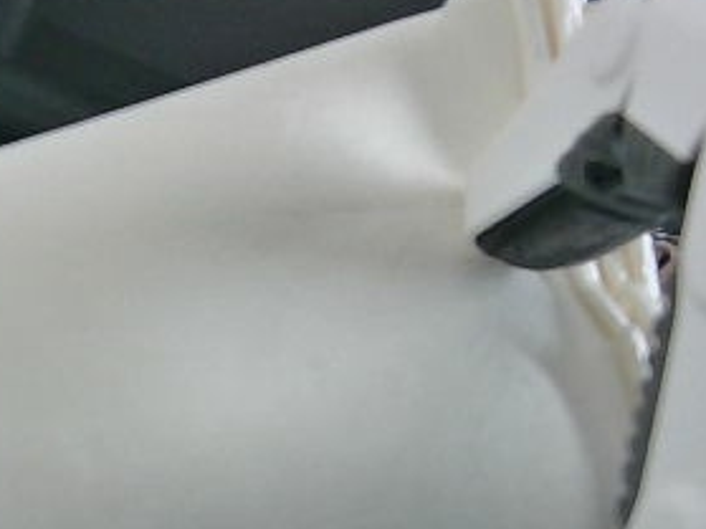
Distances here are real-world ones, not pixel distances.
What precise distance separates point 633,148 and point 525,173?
0.02 m

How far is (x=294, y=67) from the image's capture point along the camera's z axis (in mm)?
158

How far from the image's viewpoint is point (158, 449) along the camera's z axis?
140 millimetres

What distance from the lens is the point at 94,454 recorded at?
0.462 feet

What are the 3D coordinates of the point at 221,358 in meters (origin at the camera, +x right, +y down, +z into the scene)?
(-0.016, 0.012, 0.143)

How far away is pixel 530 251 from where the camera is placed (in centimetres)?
13.9

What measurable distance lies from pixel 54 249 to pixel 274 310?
0.03 m

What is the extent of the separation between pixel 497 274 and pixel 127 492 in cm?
5.3

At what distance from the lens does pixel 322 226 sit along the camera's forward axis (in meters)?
0.15

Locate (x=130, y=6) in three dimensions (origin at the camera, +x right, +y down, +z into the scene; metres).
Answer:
(-0.125, -0.145, 0.659)

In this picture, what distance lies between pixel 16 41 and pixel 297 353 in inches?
21.87

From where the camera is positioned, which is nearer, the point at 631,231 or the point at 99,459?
the point at 631,231

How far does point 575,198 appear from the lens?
120 millimetres

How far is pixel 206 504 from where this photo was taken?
5.47 inches

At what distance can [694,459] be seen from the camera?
0.09m

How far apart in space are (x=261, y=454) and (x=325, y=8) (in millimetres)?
561

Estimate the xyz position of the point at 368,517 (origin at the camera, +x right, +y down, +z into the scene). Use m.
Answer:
(0.002, 0.034, 0.155)

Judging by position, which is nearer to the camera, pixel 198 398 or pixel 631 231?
pixel 631 231

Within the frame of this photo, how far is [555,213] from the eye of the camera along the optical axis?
0.12 meters

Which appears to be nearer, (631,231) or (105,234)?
(631,231)
